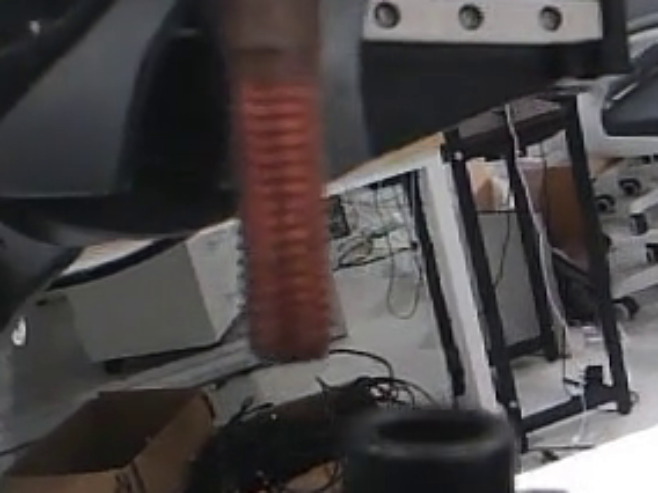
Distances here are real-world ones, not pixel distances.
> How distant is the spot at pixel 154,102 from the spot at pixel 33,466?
2.23 m
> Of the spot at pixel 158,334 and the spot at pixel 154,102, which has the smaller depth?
the spot at pixel 154,102
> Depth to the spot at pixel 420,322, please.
3.10 m
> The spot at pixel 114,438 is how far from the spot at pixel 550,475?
1.72 m
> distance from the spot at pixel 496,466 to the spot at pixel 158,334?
3.21 m
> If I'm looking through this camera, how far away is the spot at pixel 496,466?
0.11 m
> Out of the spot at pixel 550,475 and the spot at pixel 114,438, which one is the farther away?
the spot at pixel 114,438
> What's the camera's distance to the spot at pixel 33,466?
2.28 m
